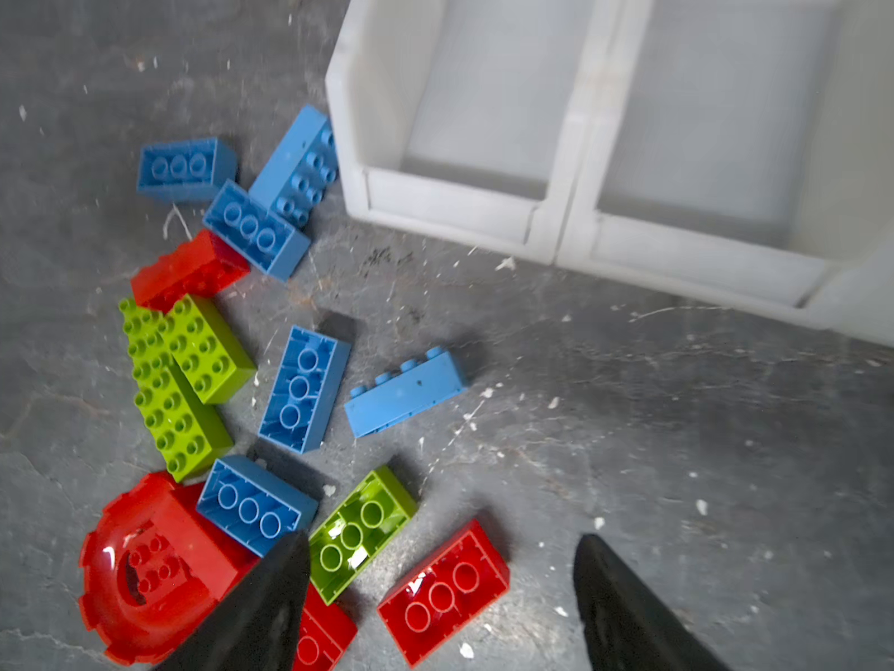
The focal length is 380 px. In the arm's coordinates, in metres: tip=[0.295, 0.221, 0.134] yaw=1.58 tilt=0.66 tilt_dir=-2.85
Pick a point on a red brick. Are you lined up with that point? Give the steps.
Red brick: at (445, 593)
Where the gripper would land if lowered straight down: (488, 467)
Gap right in the image ≈ -0.022 m
Gap up in the image ≈ -0.057 m
Image right, in the arm's axes = (cos(yaw), sin(yaw)) = (cos(1.58), sin(1.58)) = (-0.009, 1.000)
Image up, in the arm's axes = (-sin(yaw), cos(yaw)) = (-1.000, -0.009)
Move = gap right × image right + gap up × image up = -0.022 × (-0.009, 1.000) + (-0.057) × (-1.000, -0.009) = (0.057, -0.021) m
Target = tip + move = (0.295, 0.221) + (0.057, -0.021) = (0.352, 0.200) m
Distance to move = √(0.057² + (-0.021)²) = 0.061 m
Lined up (within 0.02 m)? 0.061 ≥ 0.02, so no
